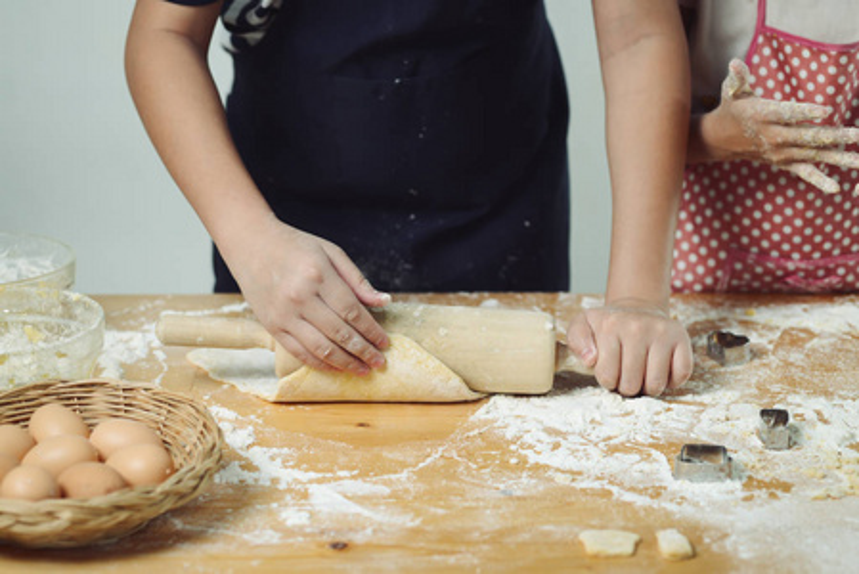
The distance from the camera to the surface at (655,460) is 1.30 m.
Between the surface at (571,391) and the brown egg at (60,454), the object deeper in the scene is the surface at (571,391).
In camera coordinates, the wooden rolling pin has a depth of 1.42 m.
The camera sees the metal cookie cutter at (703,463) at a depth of 1.25 m.
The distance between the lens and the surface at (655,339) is 1.41 m.
